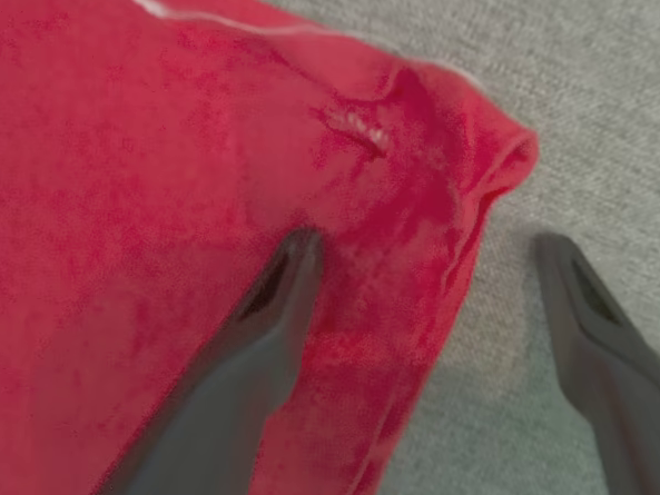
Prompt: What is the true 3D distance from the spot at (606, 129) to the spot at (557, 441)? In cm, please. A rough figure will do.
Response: 6

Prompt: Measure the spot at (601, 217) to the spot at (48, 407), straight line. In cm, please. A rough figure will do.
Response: 11

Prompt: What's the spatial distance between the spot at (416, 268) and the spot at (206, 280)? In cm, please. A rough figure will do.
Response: 4

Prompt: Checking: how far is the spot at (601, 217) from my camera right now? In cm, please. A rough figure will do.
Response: 9

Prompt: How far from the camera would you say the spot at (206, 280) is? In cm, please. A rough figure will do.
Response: 10

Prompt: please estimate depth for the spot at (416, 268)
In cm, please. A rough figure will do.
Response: 10

